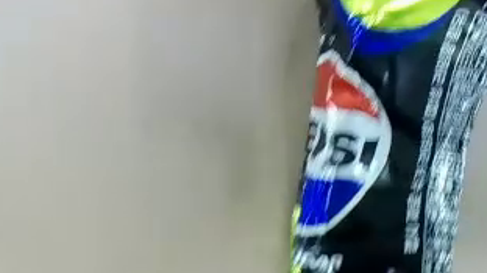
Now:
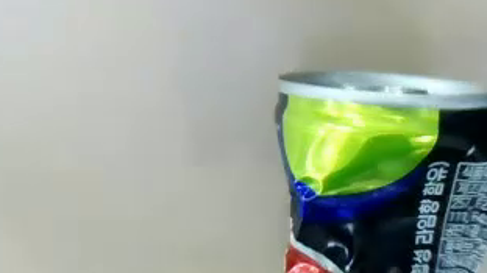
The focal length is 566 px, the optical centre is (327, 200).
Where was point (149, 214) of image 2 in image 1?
[59, 157]
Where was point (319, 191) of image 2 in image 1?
moved
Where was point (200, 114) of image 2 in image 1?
[125, 58]
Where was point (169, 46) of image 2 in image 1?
out of view
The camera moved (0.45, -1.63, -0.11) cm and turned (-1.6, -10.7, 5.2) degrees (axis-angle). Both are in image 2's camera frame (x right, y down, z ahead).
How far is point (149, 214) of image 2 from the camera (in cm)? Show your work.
Match in image 1: (59, 157)
Lens distortion: too large to triangulate
Depth by eye ≈ 17.3 cm
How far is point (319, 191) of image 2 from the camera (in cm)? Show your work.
Match in image 1: it moved, so can't triangulate
Depth by eye ≈ 10.6 cm
